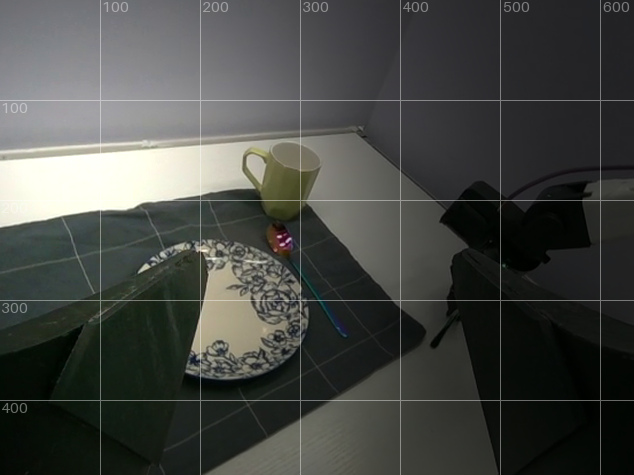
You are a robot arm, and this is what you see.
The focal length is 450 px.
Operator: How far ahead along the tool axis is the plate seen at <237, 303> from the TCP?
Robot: 0.179 m.
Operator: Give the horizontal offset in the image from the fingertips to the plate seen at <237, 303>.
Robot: Left by 0.133 m.
